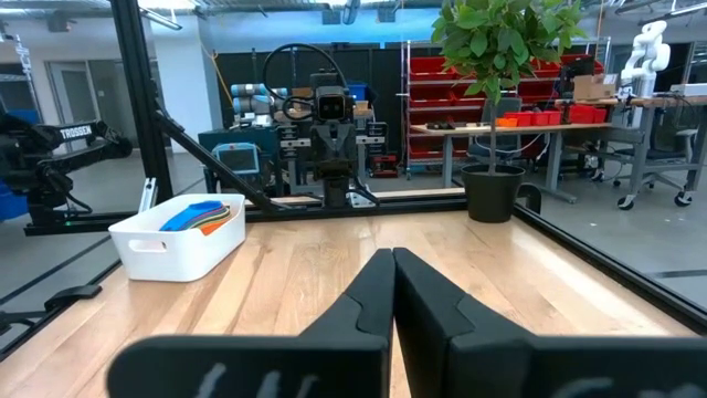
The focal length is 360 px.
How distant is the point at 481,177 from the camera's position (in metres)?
0.66

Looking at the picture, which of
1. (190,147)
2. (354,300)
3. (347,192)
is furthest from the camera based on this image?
(347,192)

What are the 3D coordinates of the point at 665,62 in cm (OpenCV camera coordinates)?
(235.1, -105.1, 268.0)

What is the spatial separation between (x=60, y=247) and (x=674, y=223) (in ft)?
16.04

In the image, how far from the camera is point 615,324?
1.243ft

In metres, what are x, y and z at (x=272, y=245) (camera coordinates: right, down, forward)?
(-0.144, 0.078, 0.627)

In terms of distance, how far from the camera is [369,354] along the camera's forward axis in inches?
1.37

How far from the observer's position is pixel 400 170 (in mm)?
4610

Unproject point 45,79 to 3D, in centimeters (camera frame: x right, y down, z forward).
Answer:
(-403.3, -159.9, 462.7)

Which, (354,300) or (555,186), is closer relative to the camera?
(354,300)

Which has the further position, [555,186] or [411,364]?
[555,186]

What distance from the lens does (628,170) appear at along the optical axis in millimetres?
3807

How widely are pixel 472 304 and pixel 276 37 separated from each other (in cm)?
567.2

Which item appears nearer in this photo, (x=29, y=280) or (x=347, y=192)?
(x=347, y=192)

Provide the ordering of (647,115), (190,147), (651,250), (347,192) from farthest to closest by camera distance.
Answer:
(647,115) → (651,250) → (347,192) → (190,147)

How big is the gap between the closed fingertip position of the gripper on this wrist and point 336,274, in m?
0.42

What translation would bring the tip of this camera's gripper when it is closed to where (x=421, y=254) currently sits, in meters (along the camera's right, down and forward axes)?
(0.095, 0.066, 0.458)

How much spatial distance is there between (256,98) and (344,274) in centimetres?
237.7

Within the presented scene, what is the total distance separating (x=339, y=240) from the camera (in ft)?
2.09

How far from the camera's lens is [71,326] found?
416 millimetres

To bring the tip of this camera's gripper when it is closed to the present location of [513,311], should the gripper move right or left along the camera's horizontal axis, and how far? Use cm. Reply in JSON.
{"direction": "right", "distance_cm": 17.3}

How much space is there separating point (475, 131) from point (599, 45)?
3212 millimetres

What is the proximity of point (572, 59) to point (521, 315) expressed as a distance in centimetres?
453.9

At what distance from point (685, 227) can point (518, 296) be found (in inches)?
122.88

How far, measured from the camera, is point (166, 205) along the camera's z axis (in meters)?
0.61

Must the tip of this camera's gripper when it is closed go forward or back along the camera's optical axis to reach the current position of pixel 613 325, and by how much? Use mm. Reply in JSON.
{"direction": "forward", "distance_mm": 268}

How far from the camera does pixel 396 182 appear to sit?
4.16m
